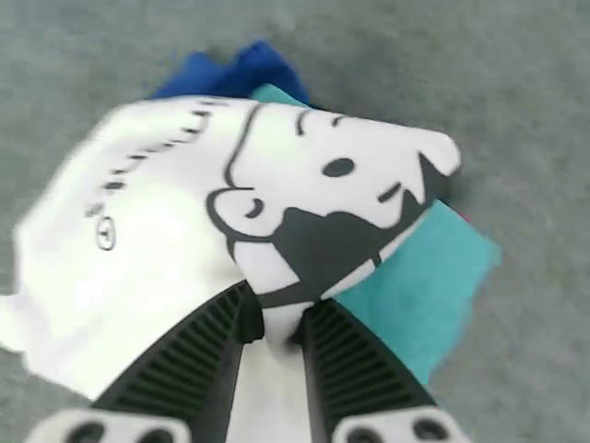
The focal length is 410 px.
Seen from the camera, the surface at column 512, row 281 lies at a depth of 28.4 centimeters.
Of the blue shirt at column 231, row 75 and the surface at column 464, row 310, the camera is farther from the blue shirt at column 231, row 75.
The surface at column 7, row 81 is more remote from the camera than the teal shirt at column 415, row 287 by 6.2 centimeters.
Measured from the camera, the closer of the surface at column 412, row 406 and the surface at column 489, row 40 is the surface at column 412, row 406.
